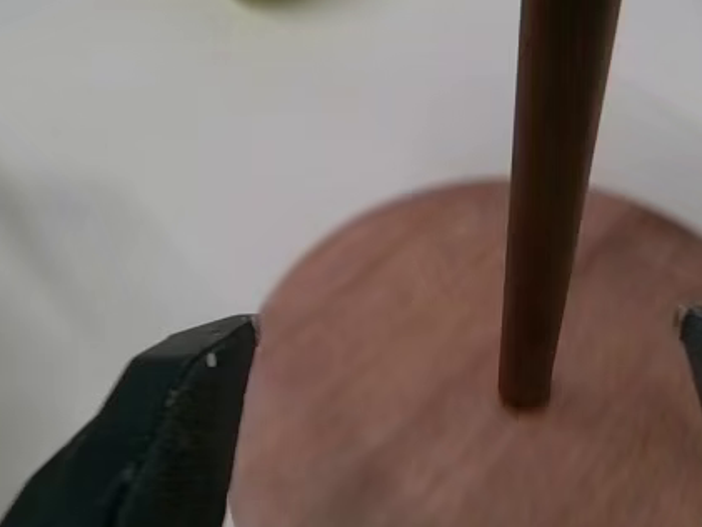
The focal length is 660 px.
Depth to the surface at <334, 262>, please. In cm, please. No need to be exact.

approx. 19 centimeters

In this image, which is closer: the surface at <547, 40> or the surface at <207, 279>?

the surface at <547, 40>

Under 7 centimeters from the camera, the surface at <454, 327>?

no

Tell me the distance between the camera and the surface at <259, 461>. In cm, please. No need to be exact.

approx. 15 centimeters

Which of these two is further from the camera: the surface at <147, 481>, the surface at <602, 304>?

the surface at <602, 304>

